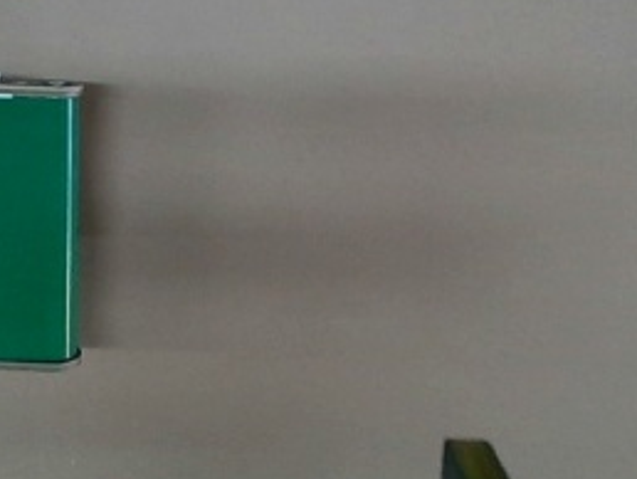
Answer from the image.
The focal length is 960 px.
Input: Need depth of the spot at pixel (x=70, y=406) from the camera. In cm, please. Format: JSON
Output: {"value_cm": 61.5}
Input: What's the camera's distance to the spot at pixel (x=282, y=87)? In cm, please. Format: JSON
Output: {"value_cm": 55.7}
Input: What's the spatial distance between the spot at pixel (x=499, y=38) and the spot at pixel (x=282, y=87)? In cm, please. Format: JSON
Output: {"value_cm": 13.0}
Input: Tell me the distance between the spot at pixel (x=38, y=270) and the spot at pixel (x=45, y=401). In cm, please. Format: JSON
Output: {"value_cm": 13.1}
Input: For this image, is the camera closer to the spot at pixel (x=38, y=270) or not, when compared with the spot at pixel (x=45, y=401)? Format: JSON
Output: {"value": true}
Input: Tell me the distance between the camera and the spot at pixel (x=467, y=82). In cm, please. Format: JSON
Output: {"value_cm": 56.4}
